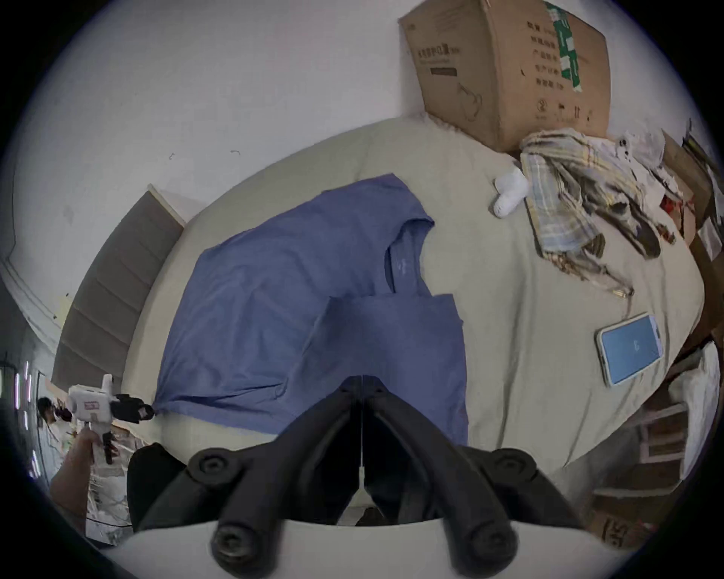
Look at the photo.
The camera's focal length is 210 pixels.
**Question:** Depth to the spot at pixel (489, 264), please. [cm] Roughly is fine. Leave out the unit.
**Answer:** 25

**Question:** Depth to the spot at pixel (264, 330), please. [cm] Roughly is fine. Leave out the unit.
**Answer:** 31

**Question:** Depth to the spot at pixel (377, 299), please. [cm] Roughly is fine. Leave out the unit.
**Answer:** 27

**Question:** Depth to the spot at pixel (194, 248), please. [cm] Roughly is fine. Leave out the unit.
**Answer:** 65

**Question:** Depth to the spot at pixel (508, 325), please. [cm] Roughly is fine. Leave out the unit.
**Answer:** 21

